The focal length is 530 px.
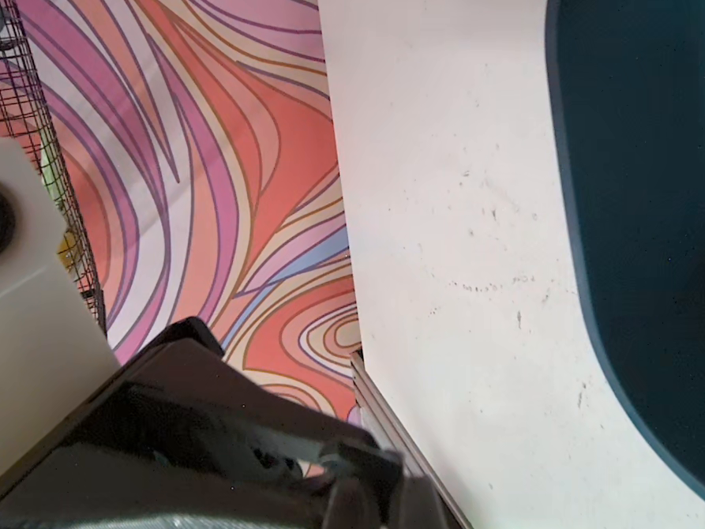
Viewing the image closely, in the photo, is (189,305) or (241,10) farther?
(189,305)

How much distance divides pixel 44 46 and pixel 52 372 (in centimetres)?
47.7

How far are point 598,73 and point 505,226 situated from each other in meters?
0.165

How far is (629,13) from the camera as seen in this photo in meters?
0.154

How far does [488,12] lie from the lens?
0.915ft

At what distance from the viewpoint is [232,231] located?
2.097 ft

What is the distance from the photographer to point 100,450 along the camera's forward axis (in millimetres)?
145

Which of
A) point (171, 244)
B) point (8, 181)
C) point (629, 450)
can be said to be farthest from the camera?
point (171, 244)

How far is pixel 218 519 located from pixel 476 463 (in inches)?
14.67

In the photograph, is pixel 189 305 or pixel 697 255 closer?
pixel 697 255

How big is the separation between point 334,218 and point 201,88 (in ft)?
0.693

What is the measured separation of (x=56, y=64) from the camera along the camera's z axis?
52.8 cm

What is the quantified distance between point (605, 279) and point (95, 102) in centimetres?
53.5

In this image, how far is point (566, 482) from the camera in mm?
330

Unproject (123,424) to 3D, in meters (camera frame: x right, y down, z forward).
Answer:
(-0.060, 0.039, 0.151)

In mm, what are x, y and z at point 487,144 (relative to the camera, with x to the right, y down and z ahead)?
(83, -70, 315)

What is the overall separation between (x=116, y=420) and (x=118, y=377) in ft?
0.054

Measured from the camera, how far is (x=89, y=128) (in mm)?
556

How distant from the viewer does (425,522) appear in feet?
0.271

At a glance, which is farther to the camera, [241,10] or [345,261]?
[345,261]

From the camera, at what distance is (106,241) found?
1.967 feet

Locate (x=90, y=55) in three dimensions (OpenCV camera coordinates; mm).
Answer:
(-259, -197, 534)

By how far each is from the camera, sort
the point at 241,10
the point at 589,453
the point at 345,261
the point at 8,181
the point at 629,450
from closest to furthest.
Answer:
the point at 8,181 → the point at 629,450 → the point at 589,453 → the point at 241,10 → the point at 345,261
